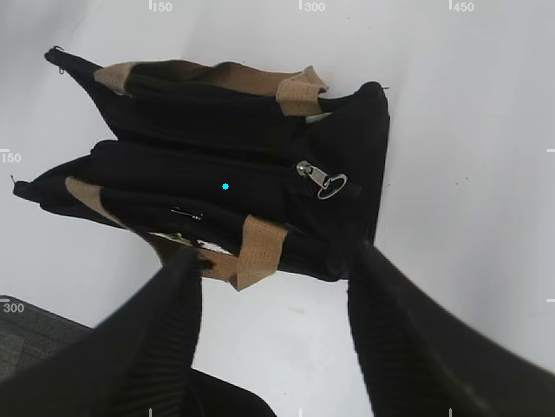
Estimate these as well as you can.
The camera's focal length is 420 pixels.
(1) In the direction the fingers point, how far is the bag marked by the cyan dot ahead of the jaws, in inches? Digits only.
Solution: 5
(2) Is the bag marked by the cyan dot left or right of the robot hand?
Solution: left
